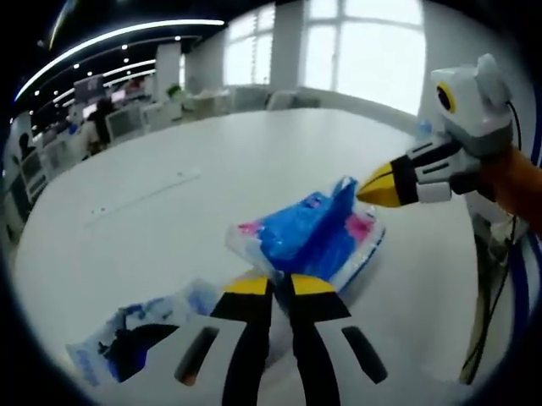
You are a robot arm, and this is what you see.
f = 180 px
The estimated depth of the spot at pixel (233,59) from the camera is 9.9 feet.
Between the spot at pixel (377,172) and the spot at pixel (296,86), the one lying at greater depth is the spot at pixel (296,86).
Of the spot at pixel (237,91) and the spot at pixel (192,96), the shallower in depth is the spot at pixel (237,91).
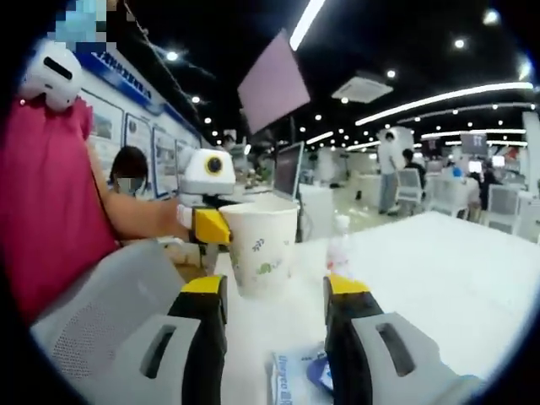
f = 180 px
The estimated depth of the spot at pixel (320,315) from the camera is 0.9 feet.
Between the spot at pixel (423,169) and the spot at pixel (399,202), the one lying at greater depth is the spot at pixel (399,202).
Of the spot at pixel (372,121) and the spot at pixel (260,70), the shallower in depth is the spot at pixel (260,70).
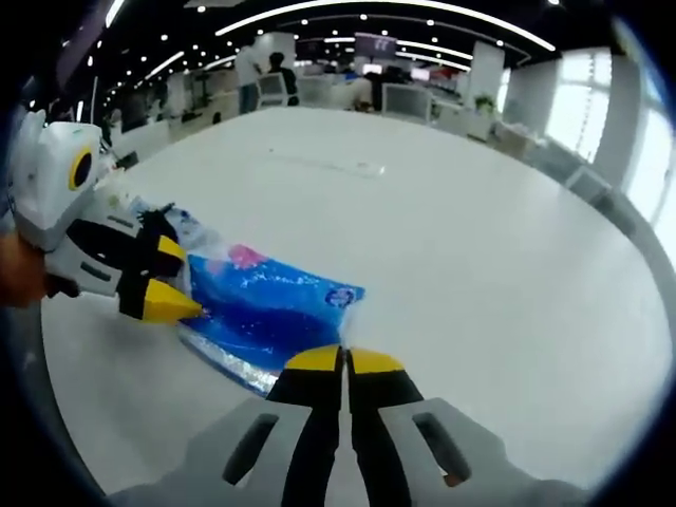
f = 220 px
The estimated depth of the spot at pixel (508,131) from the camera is 6.6 feet.
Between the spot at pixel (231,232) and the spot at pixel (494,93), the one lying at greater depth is the spot at pixel (494,93).
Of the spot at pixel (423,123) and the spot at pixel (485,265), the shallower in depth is the spot at pixel (485,265).
